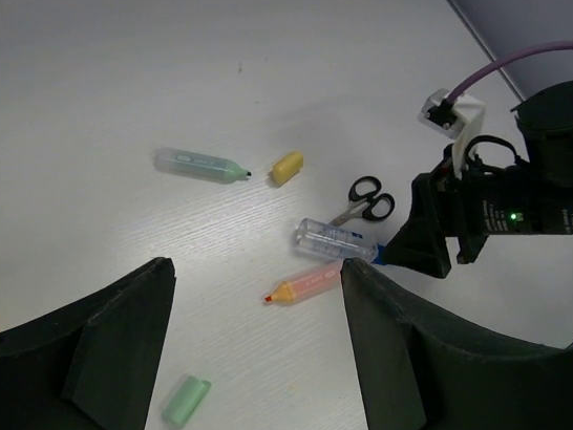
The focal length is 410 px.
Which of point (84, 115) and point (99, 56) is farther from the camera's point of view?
point (99, 56)

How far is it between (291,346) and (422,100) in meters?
0.420

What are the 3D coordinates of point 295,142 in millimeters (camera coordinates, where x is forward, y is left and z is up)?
(512, -11, 90)

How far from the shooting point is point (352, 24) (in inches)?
25.00

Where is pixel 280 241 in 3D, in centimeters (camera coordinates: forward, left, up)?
(45.3, 0.7, -3.0)

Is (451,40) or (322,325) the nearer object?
(322,325)

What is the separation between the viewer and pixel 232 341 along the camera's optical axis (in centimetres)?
39.5

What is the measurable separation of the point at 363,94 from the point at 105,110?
1.124 ft

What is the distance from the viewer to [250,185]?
0.467m

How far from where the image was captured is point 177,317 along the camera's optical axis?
38.6 centimetres

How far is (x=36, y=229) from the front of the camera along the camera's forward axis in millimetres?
372

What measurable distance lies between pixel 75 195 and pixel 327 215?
0.273m

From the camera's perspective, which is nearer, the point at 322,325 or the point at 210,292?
the point at 210,292

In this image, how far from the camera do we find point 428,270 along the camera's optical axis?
1.334ft

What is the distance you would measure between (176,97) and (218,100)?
0.050 m

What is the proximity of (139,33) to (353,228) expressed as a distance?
1.158ft

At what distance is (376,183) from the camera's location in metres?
0.529

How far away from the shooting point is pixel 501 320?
1.689ft

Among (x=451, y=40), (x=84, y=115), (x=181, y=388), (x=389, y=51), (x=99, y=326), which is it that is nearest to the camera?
(x=99, y=326)

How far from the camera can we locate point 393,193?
21.00 inches

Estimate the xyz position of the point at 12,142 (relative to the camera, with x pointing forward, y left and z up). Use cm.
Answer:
(39.4, 27.2, 7.2)

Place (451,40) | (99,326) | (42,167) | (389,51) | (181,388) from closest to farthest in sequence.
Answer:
(99,326) < (181,388) < (42,167) < (389,51) < (451,40)
